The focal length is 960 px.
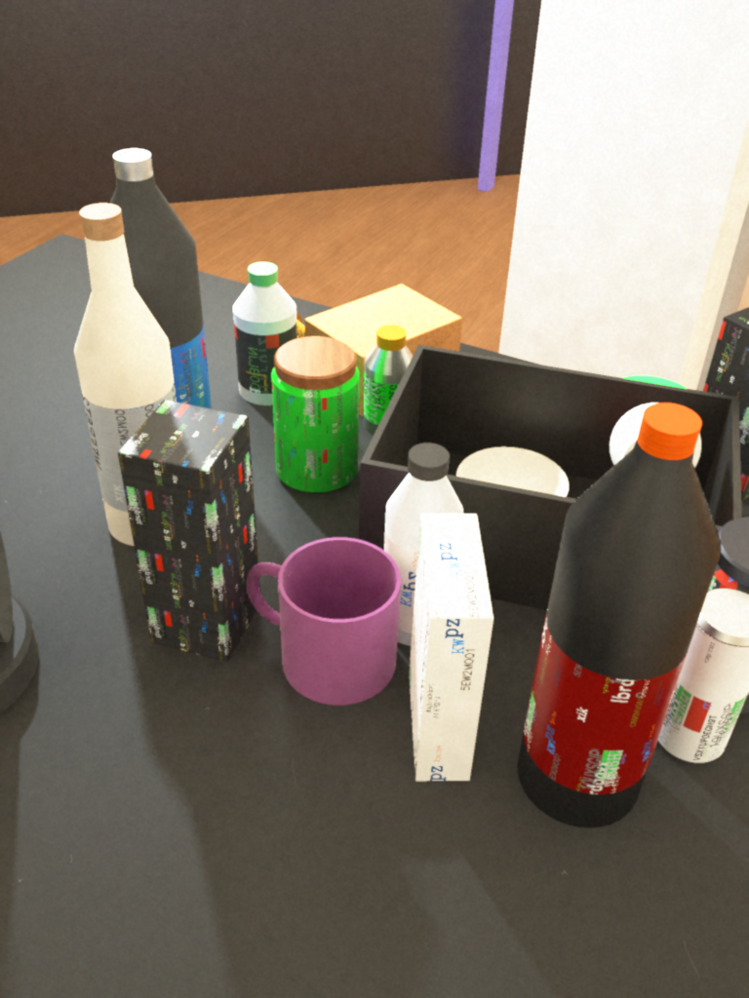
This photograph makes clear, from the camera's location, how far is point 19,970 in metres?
0.581

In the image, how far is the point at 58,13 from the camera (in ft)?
10.901

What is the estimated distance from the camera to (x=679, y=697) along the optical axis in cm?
67.9

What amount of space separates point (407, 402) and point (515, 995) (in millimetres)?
509

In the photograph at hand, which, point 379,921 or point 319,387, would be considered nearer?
point 379,921

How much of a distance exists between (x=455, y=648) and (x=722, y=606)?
189mm

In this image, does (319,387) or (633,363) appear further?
(633,363)

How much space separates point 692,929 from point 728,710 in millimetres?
145

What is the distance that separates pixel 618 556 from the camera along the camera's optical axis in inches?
20.54

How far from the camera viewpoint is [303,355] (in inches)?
34.91

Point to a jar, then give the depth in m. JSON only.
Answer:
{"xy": [316, 413], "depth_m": 0.878}

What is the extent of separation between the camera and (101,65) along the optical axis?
3.462 meters

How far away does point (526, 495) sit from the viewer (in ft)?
2.491

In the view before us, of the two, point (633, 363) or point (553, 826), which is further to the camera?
point (633, 363)

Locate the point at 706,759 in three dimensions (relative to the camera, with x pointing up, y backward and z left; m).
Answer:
(-0.190, -0.702, -0.242)

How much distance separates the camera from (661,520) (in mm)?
512

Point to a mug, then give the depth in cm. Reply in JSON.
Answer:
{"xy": [335, 592], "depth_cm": 78.9}

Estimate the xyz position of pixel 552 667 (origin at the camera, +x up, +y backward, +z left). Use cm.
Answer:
(-10.5, -60.0, -11.1)

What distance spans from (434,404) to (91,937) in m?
0.570
